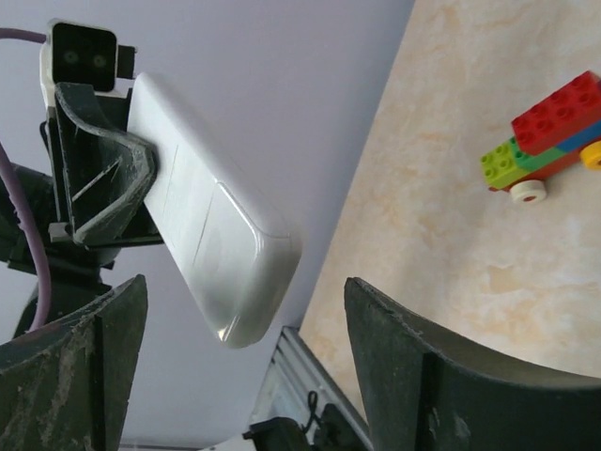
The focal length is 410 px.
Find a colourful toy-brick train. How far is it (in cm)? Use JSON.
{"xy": [567, 131], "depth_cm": 31.5}
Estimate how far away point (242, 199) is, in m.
0.12
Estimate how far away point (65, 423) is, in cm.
8.2
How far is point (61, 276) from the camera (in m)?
0.31
